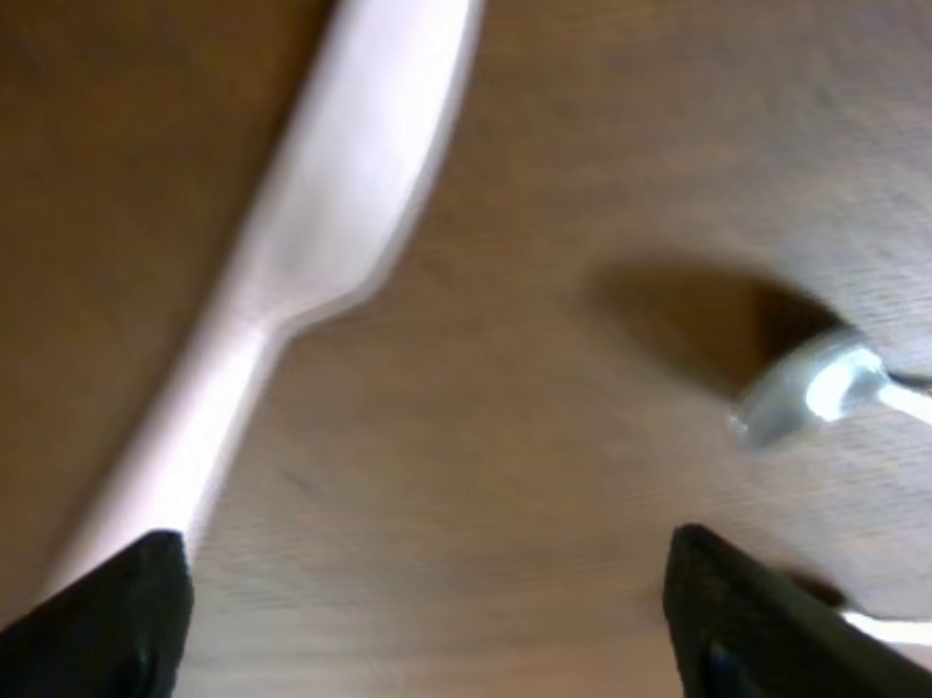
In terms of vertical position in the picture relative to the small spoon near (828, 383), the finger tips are further down.
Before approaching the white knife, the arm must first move 1 cm to the left and 5 cm up.
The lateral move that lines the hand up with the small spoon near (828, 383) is 8 cm to the right.
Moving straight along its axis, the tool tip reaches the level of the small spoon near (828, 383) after 5 cm.
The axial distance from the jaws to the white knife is 5 cm.
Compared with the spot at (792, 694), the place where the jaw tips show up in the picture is higher.
